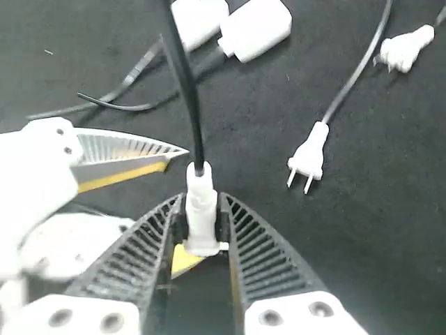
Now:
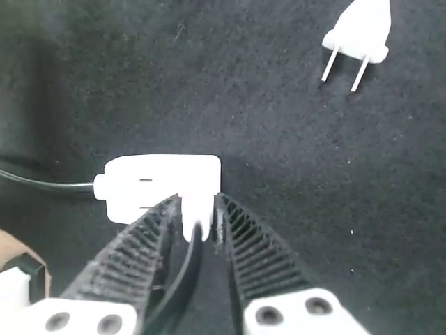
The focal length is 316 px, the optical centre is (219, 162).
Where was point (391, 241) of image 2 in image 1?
[339, 295]
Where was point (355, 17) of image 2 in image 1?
[303, 155]
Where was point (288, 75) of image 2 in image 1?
[269, 183]
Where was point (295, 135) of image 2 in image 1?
[273, 218]
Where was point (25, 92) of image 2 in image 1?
hidden
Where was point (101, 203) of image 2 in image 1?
hidden
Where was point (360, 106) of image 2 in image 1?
[312, 203]
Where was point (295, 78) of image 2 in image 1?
[273, 185]
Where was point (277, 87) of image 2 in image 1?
[263, 190]
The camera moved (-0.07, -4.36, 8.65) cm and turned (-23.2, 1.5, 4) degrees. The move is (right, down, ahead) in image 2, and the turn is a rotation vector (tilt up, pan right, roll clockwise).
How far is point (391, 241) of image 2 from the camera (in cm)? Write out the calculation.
Same point in image 1: (339, 295)
Lens distortion: small
Corrected for the turn = (339, 295) rotated by (23.2, -1.5, -4) degrees = (325, 152)
Disparity in y = 152 − 241 = -89 px
Pixels from centre = 152 − 162 = -10 px
Depth = (focal length × move down − pixels from centre × move ahead) / disparity = (316 × (-4.36) − (-10) × 8.65) / (-89) = (-1377.76 − (-86.5)) / (-89) = -1291.26 / (-89) = 14.5 cm
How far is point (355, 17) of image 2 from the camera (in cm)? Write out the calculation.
Same point in image 1: (303, 155)
Lens distortion: small
Corrected for the turn = (303, 155) rotated by (23.2, -1.5, -4) degrees = (297, 12)
Disparity in x = 297 − 355 = -58 px
Pixels from centre = 297 − 219 = 78 px
Depth = (focal length × move right − pixels from centre × move ahead) / disparity = (316 × (-0.07) − 78 × 8.65) / (-58) = (-22.12 − 674.7) / (-58) = -696.82 / (-58) = 12.0 cm
